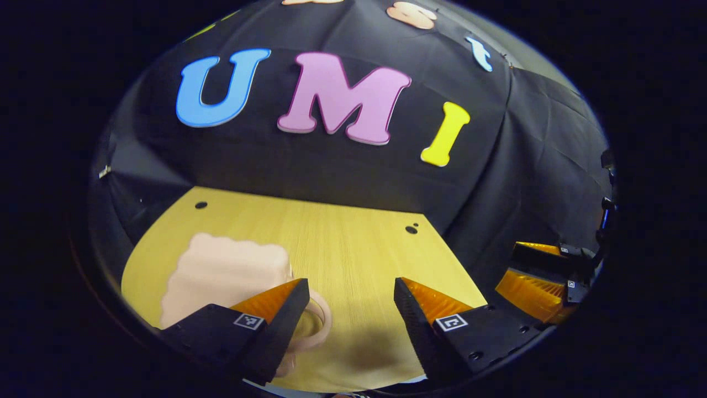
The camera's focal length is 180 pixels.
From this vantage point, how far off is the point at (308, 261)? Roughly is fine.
About 0.46 meters.
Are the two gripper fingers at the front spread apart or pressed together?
The two gripper fingers are spread apart.
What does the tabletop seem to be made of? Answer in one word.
Wood
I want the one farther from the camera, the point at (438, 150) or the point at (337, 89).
The point at (438, 150).
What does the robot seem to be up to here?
The gripper seems to be reaching toward a pale pink object on the table.
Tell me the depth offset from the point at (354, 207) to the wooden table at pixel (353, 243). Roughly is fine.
About -0.18 meters.
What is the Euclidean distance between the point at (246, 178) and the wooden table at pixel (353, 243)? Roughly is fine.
About 0.48 meters.
